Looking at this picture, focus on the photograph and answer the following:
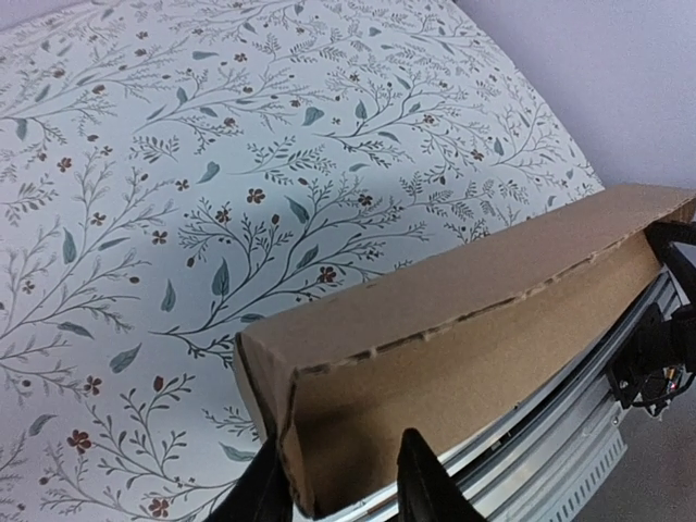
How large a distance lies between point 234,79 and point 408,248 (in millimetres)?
267

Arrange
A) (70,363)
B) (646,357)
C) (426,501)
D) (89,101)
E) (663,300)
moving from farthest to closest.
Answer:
(663,300) > (646,357) > (89,101) > (70,363) > (426,501)

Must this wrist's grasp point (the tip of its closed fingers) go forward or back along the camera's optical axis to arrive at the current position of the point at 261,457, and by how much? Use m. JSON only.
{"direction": "back", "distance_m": 0.017}

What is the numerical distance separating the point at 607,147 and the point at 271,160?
58.1 centimetres

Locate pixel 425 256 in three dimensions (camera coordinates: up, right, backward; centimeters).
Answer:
(-0.1, 7.8, -35.1)

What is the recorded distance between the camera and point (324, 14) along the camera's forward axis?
475 millimetres

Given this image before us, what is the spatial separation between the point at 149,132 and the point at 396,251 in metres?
0.271

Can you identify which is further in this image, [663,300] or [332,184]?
[663,300]

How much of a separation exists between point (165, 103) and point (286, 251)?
21.1 centimetres

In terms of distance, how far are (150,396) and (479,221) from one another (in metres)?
0.359

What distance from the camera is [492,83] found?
52.2 centimetres

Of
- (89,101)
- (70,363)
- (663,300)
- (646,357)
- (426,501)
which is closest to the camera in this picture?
(426,501)

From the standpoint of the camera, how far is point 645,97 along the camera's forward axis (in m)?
0.435

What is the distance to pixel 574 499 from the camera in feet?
0.942

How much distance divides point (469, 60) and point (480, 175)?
0.254m

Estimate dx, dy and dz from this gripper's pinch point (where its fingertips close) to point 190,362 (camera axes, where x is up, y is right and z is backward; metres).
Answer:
(-0.028, -0.116, -0.163)

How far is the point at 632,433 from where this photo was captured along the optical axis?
13.45 inches

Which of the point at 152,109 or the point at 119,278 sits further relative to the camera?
the point at 152,109

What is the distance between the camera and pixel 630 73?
0.442 m

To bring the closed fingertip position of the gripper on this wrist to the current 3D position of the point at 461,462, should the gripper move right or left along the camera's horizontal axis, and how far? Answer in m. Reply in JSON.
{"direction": "right", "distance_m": 0.104}

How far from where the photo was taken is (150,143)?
316 mm

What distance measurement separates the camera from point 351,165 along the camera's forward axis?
1.210ft

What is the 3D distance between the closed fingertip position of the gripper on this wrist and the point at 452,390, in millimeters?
42

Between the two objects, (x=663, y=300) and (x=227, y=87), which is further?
(x=663, y=300)

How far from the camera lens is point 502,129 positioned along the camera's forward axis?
1.558ft

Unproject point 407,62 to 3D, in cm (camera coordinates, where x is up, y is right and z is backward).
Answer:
(27.4, 8.9, -47.5)

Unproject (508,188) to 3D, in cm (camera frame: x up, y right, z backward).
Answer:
(8.3, 20.4, -42.7)
